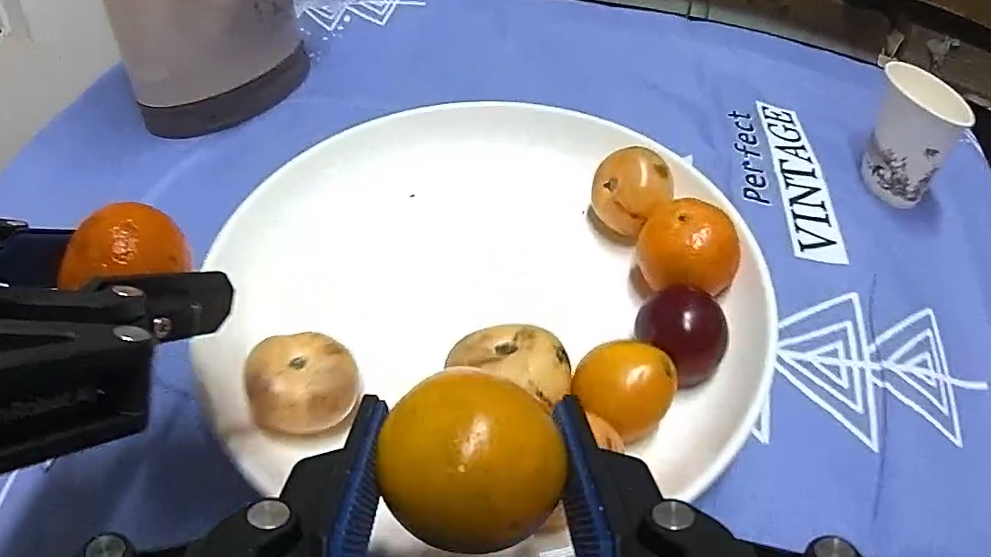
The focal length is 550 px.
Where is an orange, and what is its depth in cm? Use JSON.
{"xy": [468, 451], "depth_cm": 9.2}
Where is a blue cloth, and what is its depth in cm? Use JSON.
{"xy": [926, 427], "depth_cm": 19.5}
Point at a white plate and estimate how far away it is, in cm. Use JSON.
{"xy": [419, 229], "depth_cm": 29.3}
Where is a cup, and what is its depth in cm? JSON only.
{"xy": [922, 119], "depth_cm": 24.6}
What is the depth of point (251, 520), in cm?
7.2
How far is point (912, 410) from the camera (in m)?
0.202
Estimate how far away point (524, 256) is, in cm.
27.6
